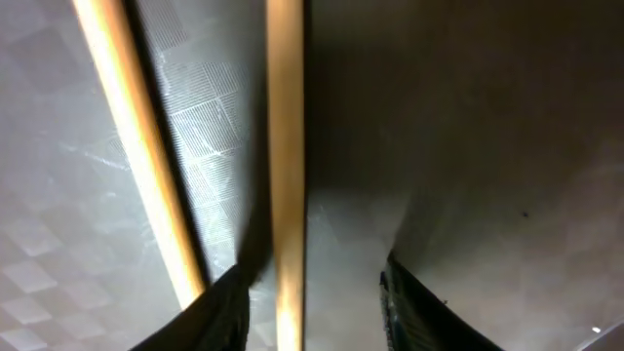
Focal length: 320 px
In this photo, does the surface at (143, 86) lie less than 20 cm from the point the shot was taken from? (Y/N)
Y.
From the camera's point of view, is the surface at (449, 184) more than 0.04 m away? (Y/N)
Y.
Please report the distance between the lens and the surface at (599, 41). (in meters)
Approx. 0.066 m.
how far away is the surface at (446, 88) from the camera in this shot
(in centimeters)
Approx. 7.1 cm.
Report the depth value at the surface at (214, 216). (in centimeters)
Approx. 8.7 cm.
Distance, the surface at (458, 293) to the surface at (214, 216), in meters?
Approx. 0.080 m.
